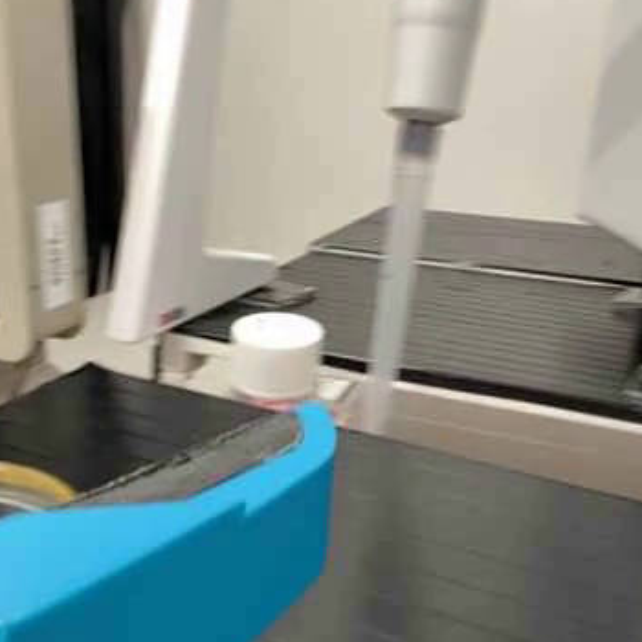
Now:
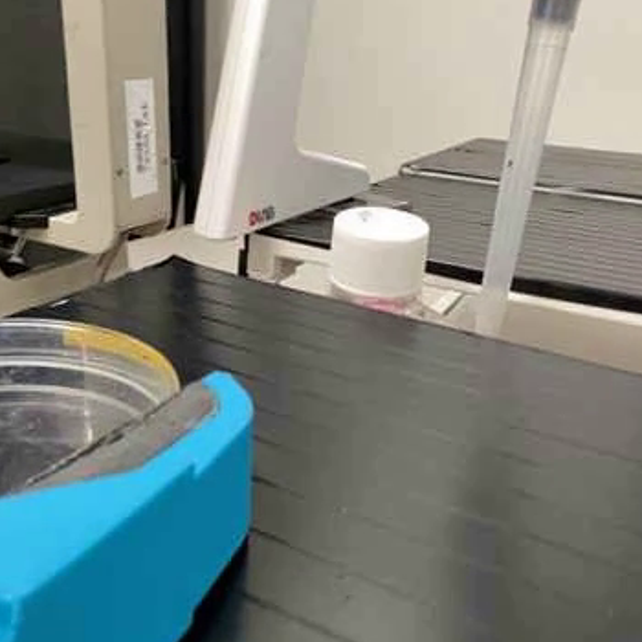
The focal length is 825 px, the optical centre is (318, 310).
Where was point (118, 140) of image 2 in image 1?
[32, 258]
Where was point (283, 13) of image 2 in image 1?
[184, 134]
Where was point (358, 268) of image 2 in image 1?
[257, 373]
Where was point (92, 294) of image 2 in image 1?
[11, 409]
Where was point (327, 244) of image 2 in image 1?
[232, 342]
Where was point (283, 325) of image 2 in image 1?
[189, 435]
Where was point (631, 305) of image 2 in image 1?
[504, 390]
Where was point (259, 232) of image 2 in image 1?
[170, 330]
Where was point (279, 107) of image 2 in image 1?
[185, 216]
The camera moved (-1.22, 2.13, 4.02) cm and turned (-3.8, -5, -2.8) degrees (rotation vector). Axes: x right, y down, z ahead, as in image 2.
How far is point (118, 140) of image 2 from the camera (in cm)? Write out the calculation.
In image 1: (32, 258)
Lens distortion: small
With the camera's turn undone = (32, 258) rotated by (3.8, 5, 2.8) degrees = (113, 193)
Parallax in y = 193 − 140 = 53 px
Pixels from centre = 193 − 310 = -117 px
Depth = (focal length × move down − pixels from centre × move ahead) ÷ parallax = (825 × 2.13 − (-117) × 4.02) ÷ 53 = (1757.25 − (-470.34)) ÷ 53 = 2227.59 ÷ 53 = 42.0 cm
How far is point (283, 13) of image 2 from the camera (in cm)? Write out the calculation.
In image 1: (184, 134)
Lens distortion: small
With the camera's turn undone = (184, 134) rotated by (3.8, 5, 2.8) degrees = (266, 73)
Parallax in y = 73 − 13 = 60 px
Pixels from centre = 73 − 310 = -237 px
Depth = (focal length × move down − pixels from centre × move ahead) ÷ parallax = (825 × 2.13 − (-237) × 4.02) ÷ 60 = (1757.25 − (-952.74)) ÷ 60 = 2709.99 ÷ 60 = 45.2 cm
